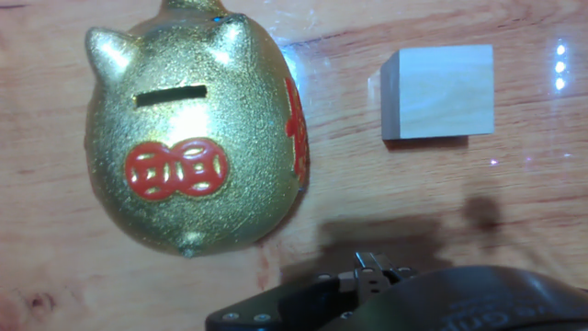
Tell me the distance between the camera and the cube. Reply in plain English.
Depth: 27 centimeters.
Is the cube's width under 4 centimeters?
No
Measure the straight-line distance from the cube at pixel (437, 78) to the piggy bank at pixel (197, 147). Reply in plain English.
Estimated: 16 centimeters.
